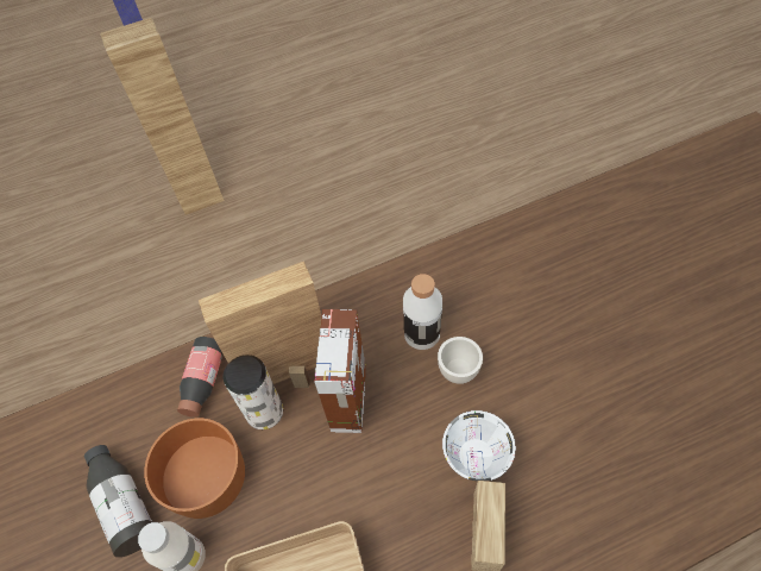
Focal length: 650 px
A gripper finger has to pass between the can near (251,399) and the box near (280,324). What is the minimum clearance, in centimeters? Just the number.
0.9
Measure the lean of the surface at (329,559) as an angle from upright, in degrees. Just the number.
90
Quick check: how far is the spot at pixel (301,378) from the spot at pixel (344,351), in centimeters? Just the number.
16.2
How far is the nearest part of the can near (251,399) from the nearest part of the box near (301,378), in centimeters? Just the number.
2.7
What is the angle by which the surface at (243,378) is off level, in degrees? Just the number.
0
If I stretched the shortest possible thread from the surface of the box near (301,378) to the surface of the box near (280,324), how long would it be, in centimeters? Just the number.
0.7
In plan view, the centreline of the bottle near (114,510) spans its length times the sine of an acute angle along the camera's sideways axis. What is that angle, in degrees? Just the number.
29
